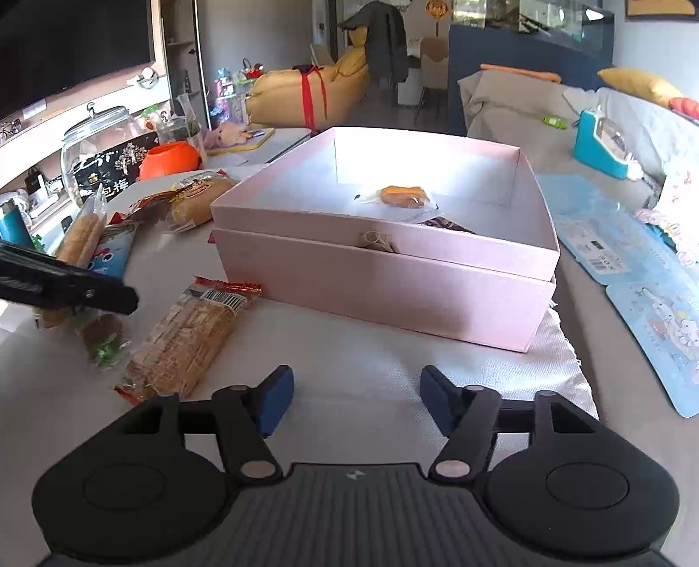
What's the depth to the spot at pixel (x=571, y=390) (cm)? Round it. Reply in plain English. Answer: The camera is 14 cm from the spot at pixel (x=571, y=390).
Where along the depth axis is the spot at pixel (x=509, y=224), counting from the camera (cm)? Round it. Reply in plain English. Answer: The spot at pixel (x=509, y=224) sits about 28 cm away.
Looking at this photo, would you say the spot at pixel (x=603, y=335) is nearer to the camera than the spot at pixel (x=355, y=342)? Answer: No.
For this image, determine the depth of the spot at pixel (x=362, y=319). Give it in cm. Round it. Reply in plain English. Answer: It's roughly 19 cm from the lens.
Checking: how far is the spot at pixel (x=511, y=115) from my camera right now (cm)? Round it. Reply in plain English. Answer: The camera is 117 cm from the spot at pixel (x=511, y=115).
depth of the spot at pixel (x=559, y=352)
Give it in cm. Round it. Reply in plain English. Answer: I'd say 16 cm.
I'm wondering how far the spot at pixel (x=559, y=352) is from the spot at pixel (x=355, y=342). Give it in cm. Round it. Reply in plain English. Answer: About 12 cm.
